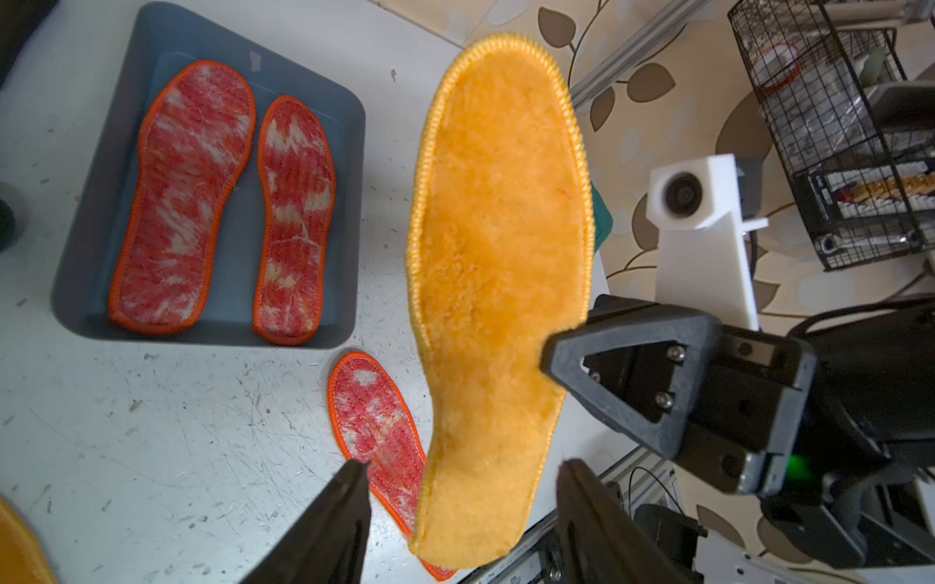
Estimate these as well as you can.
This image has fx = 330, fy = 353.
- To keep a napkin apart from the blue-grey storage box located at [173, 39], which side of the photo, right or left, should it be placed on?
- Right.
- To put the blue-grey storage box located at [173, 39] at the image centre by sliding the object itself, should it move right or left?
- Right.
